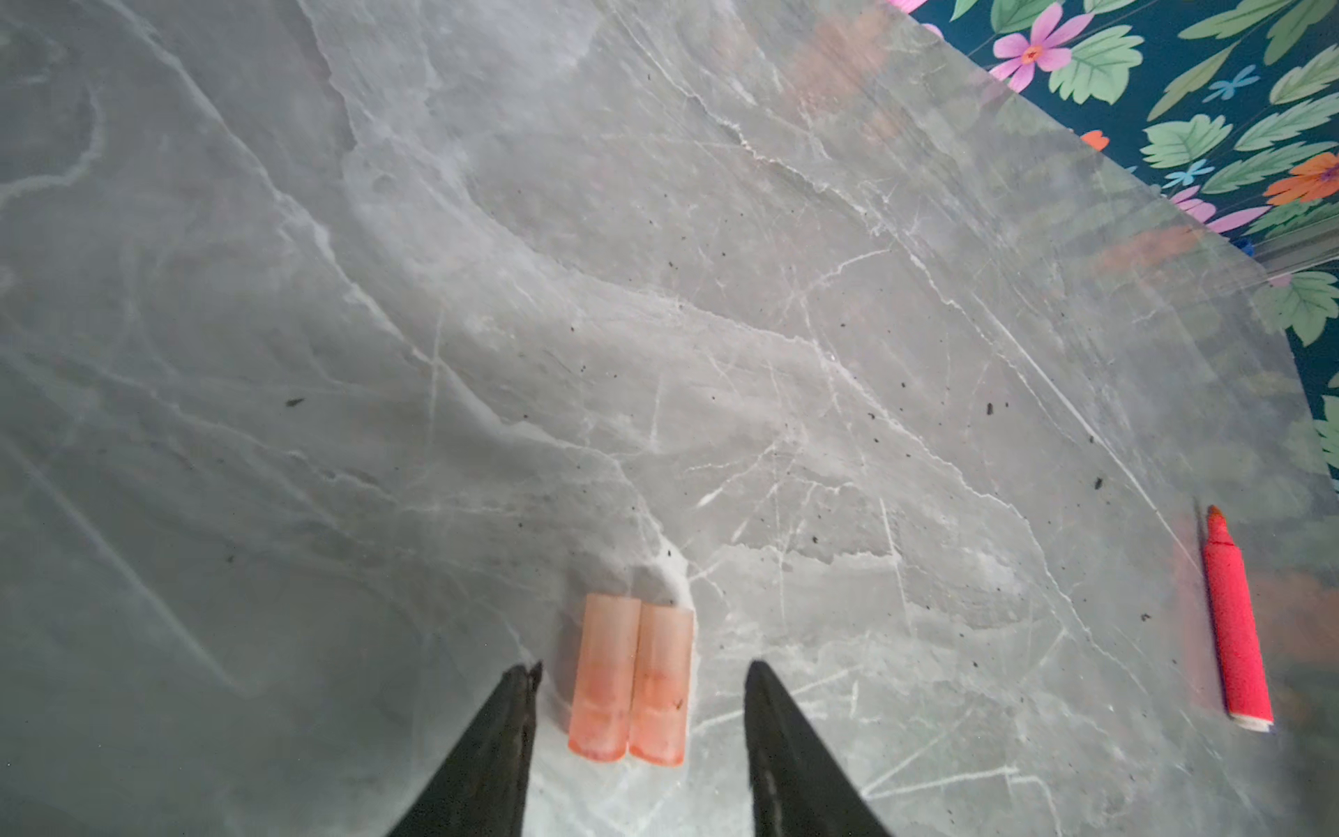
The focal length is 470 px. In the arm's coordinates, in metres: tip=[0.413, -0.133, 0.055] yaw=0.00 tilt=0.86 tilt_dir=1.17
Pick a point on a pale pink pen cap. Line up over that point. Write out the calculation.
Pale pink pen cap: pixel (657, 736)
Going straight down, the gripper lands at: (586, 670)
Gap right in the picture ≈ 0.019 m
Gap up in the picture ≈ -0.016 m
Picture right, in the arm's axes = (cos(yaw), sin(yaw)) = (cos(0.00), sin(0.00)) = (1.000, 0.000)
Picture up, in the arm's axes = (-sin(yaw), cos(yaw)) = (0.000, 1.000)
Move = gap right * picture right + gap up * picture up = 0.019 * (1.000, 0.000) + (-0.016) * (0.000, 1.000) = (0.019, -0.016) m
Goal = tip + move = (0.413, -0.133) + (0.019, -0.016) = (0.432, -0.149) m
Distance to move = sqrt(0.019^2 + (-0.016)^2) = 0.025 m
Lined up before moving (within 0.02 m)? 0.025 >= 0.02, so no
